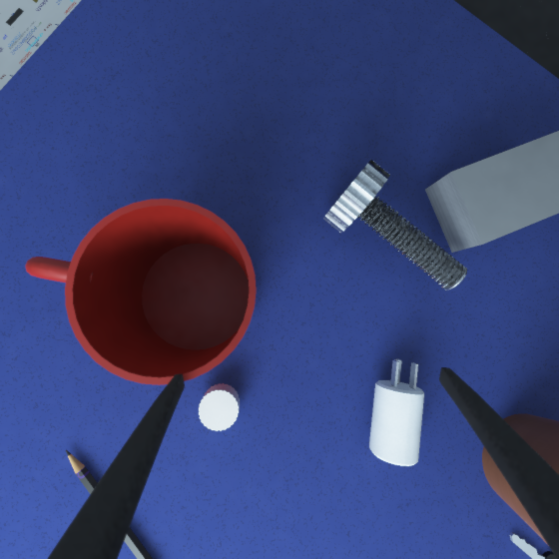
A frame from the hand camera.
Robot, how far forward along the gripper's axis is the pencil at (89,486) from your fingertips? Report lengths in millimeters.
34 millimeters
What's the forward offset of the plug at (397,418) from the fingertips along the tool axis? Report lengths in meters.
0.047 meters
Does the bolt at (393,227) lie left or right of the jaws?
right
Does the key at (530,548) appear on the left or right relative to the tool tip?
right
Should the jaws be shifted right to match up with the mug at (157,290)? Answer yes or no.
no
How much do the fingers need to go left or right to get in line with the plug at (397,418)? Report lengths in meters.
right 0.060 meters
